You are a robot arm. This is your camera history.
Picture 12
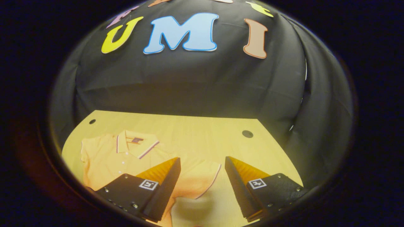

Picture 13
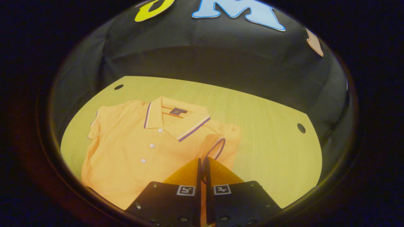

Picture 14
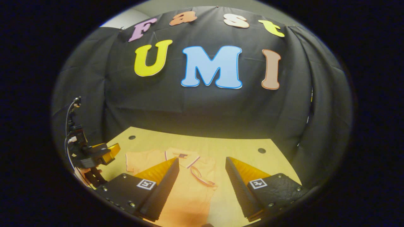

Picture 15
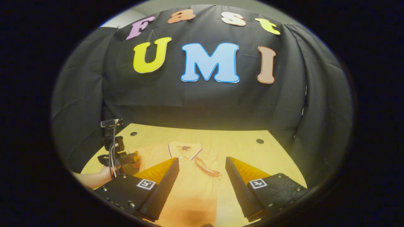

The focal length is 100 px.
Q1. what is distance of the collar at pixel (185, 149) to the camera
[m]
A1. approx. 0.468 m

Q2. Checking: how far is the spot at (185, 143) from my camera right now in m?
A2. approx. 0.522 m

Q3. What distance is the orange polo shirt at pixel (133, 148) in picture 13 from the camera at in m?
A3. approx. 0.167 m

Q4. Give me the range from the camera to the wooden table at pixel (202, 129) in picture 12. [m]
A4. approx. 0.405 m

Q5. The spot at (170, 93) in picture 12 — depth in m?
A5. approx. 0.432 m

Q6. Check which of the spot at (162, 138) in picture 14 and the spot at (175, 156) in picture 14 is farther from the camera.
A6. the spot at (162, 138) in picture 14

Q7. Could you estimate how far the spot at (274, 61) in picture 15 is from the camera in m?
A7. approx. 0.449 m

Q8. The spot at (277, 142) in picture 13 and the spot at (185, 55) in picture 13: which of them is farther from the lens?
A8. the spot at (185, 55) in picture 13

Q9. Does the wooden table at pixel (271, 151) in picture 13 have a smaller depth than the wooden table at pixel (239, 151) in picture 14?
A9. yes

